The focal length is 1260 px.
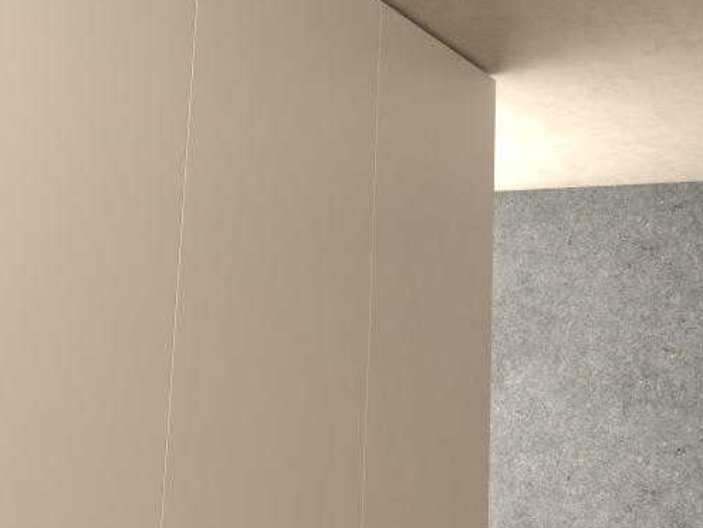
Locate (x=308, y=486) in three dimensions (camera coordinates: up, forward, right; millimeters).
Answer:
(-480, 2779, -94)

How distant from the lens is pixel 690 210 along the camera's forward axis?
5.35 meters

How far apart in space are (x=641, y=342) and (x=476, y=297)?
1927 millimetres

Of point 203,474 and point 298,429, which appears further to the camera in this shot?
point 298,429

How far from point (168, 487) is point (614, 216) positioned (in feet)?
11.7

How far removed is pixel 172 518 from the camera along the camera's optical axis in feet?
7.64

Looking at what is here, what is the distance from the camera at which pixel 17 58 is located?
1.97 meters

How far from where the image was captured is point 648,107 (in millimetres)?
4173

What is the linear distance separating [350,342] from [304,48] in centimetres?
69

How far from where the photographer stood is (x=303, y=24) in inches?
110

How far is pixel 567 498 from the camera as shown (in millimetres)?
5442

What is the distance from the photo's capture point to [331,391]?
2881 mm

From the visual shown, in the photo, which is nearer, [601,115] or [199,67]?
[199,67]

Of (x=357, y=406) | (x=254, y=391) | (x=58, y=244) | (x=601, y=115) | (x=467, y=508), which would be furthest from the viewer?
(x=601, y=115)

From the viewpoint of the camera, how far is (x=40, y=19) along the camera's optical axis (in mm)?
2017

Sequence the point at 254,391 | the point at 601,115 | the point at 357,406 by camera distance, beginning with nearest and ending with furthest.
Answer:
the point at 254,391 < the point at 357,406 < the point at 601,115

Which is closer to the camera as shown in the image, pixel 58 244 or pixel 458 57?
pixel 58 244

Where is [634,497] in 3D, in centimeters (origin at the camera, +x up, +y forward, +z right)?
(-95, 532, 115)

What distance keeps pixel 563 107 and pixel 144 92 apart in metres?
2.24

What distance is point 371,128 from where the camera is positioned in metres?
3.09

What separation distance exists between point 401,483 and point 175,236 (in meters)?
1.12

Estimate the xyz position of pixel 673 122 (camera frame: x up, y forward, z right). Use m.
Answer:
(0.49, 4.37, 1.10)

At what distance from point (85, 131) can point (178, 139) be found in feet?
0.90
